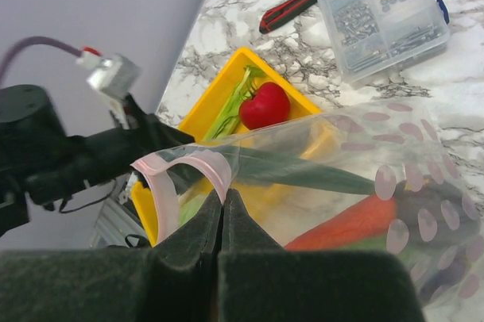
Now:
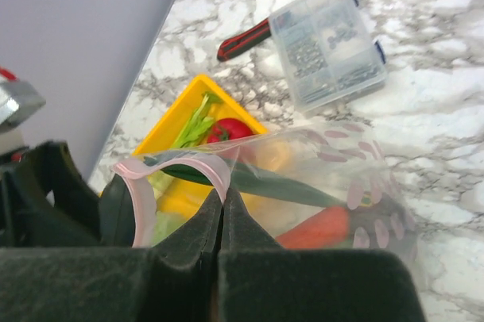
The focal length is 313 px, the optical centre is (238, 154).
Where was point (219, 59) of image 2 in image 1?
[262, 31]
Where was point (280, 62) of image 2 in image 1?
[326, 30]
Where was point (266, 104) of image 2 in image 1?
[311, 76]
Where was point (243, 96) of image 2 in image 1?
[287, 68]
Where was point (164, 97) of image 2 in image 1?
[207, 74]
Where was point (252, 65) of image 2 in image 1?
[296, 35]
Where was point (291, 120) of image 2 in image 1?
[337, 92]
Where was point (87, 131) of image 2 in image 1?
hidden
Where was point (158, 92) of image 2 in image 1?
[201, 68]
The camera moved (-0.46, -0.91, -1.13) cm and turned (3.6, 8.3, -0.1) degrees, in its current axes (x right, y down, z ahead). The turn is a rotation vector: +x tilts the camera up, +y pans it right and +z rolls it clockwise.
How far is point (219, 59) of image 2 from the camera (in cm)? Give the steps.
In image 1: (262, 31)
Lens distortion: small
Without the rotation = (262, 31) rotated by (-3.6, -8.3, 0.1) degrees = (217, 53)
Shift in y = 53 - 59 = -6 px, too small to triangulate
Depth by eye ≈ 62.3 cm
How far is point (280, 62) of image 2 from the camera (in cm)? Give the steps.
In image 1: (326, 30)
Lens distortion: small
Without the rotation = (326, 30) rotated by (-3.6, -8.3, 0.1) degrees = (277, 56)
Shift in y = 56 - 62 = -6 px, too small to triangulate
Depth by eye ≈ 55.9 cm
